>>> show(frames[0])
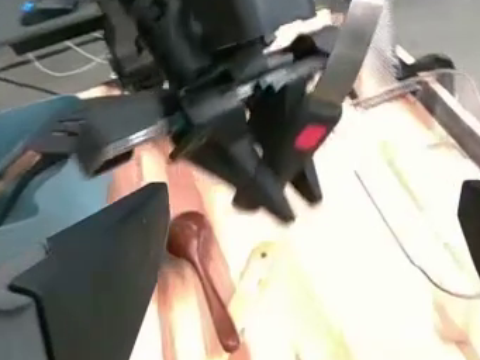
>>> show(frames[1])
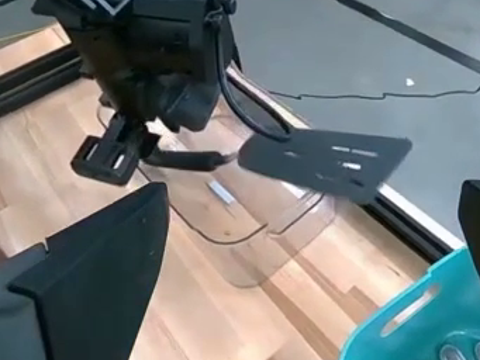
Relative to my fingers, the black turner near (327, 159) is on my right.
